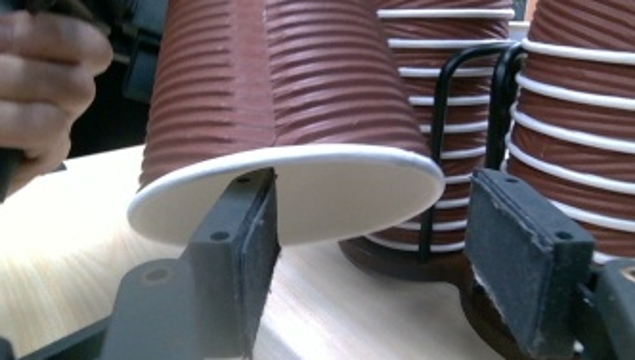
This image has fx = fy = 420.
- Would the surface at [586, 146] be more than 7 centimetres from the camera in this shot?
- Yes.
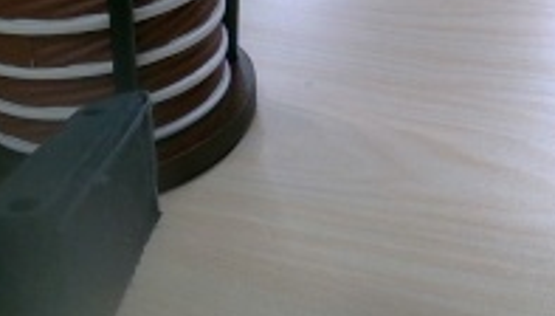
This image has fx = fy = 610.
- Would the surface at [454, 46] be more than 45 centimetres from the camera in this shot?
- No.
